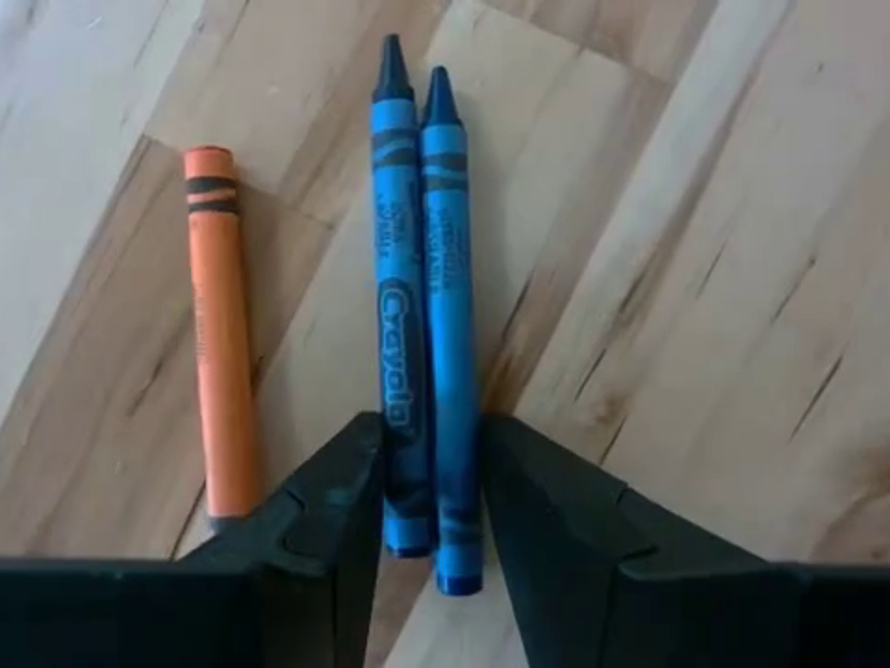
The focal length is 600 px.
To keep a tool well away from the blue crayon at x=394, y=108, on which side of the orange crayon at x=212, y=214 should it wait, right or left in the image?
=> Left
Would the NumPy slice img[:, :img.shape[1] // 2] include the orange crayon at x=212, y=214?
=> Yes
